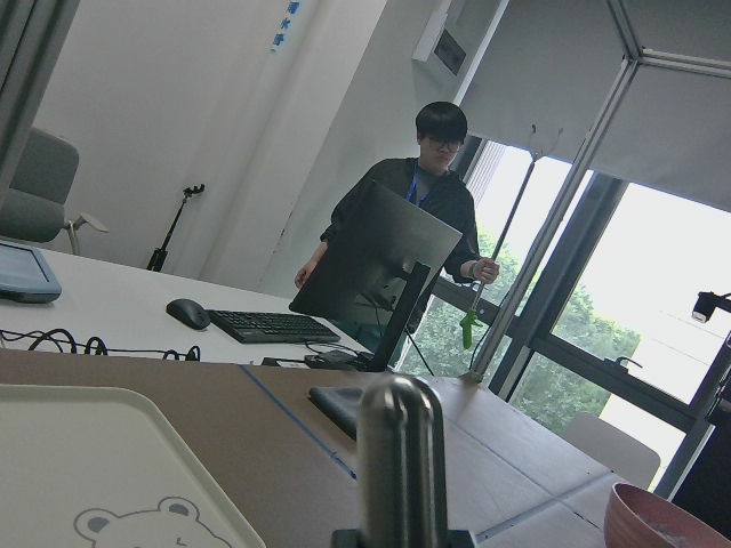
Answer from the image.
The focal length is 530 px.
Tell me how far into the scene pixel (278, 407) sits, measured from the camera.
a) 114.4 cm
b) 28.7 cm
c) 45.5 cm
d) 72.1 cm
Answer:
d
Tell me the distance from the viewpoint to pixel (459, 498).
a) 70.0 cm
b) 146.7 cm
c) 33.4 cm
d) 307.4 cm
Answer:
a
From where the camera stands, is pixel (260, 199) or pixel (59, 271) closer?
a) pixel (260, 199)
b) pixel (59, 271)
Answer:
b
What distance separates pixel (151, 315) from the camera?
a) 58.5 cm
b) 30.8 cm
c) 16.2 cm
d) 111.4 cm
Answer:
d
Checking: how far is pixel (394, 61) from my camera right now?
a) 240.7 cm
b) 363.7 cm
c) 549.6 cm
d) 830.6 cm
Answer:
a
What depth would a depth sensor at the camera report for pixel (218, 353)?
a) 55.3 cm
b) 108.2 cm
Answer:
b
